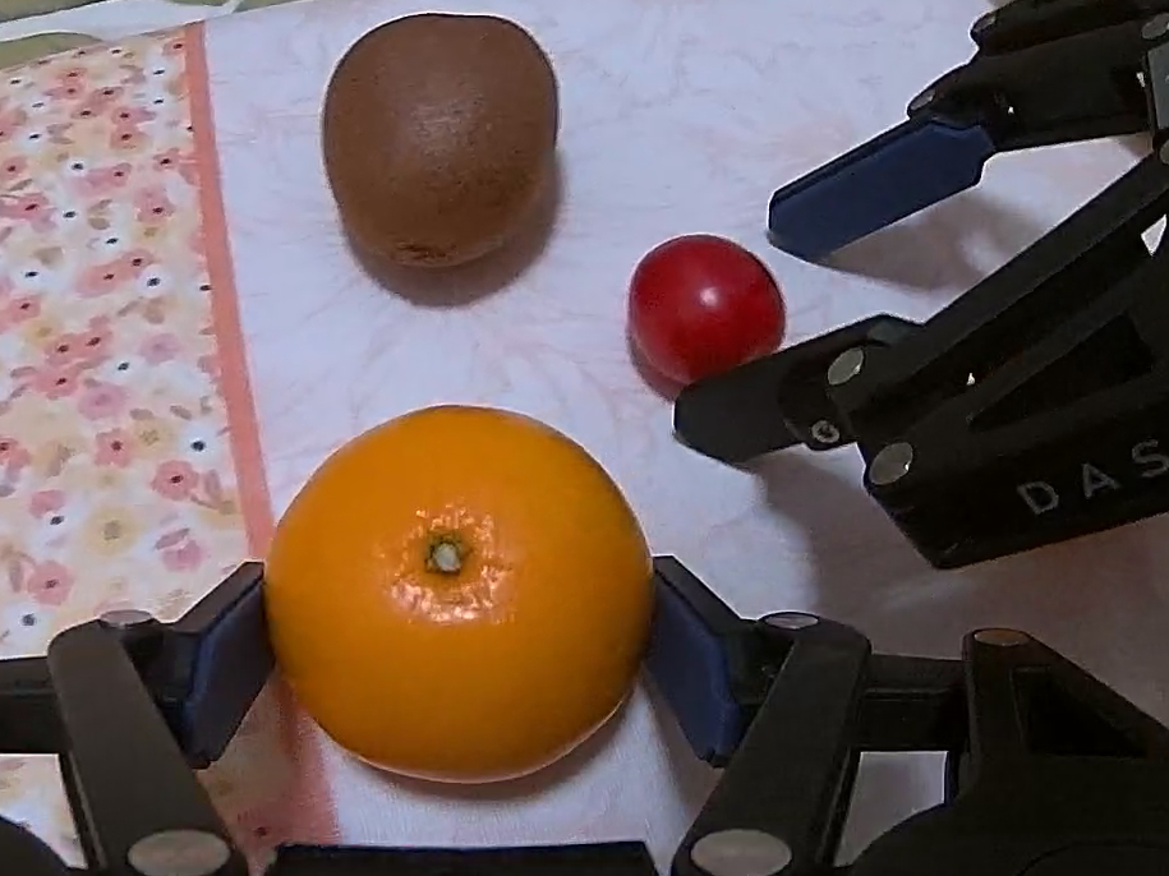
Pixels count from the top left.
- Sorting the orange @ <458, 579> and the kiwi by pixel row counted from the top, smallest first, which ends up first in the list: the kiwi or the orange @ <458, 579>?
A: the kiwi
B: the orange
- A: the kiwi
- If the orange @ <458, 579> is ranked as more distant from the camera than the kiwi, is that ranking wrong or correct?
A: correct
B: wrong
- B: wrong
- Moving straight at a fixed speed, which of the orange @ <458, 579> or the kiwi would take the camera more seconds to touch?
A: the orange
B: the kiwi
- B: the kiwi
